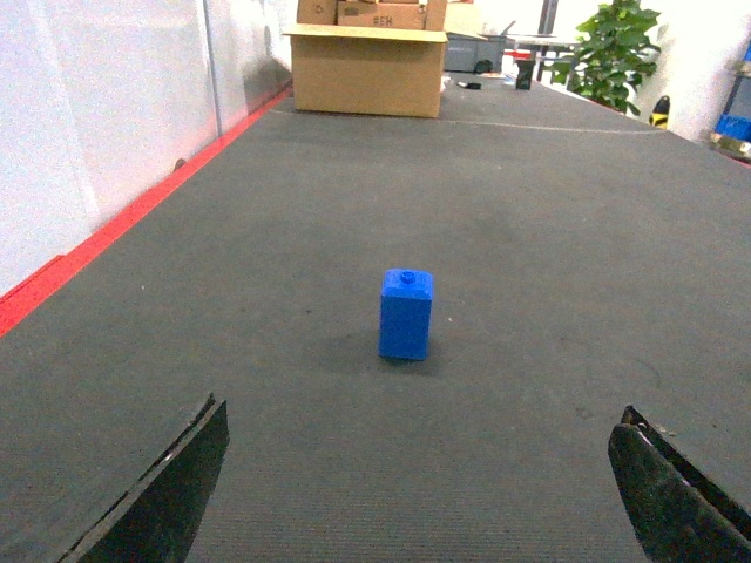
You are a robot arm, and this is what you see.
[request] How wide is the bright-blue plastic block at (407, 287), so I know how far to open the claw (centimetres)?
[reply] 4.4 cm
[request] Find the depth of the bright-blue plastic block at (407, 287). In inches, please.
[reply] 16.5 in
